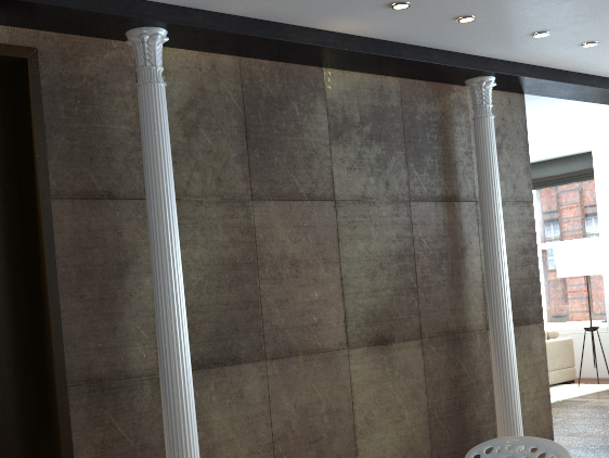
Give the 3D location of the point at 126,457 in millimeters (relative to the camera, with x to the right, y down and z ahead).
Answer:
(-987, 1261, 5238)

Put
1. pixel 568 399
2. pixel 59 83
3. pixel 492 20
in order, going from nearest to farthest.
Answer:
pixel 59 83
pixel 492 20
pixel 568 399

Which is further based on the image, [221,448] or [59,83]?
[221,448]

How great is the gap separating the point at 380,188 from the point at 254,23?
170cm

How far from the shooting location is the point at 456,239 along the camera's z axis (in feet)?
24.1

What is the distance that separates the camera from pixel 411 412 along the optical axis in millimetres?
6794

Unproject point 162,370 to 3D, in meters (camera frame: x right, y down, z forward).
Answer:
(-0.78, 0.77, 5.20)

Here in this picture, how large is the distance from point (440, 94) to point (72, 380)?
371 cm

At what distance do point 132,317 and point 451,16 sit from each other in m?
2.65

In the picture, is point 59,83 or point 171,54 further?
point 171,54

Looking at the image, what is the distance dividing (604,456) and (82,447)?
4.00 metres

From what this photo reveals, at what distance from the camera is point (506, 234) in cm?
776

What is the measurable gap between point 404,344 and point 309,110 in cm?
179

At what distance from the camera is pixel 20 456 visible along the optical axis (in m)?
5.08

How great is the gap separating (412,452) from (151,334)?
2.32m

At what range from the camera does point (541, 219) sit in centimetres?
1359

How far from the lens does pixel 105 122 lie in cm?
541

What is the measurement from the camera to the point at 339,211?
6546 mm

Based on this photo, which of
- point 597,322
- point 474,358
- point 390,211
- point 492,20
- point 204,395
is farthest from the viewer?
point 597,322

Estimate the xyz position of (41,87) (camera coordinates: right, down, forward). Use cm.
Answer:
(-140, -75, 518)

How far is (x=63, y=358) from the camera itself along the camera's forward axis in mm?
5058

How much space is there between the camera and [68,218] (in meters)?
5.19

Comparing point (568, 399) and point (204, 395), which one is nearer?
point (204, 395)
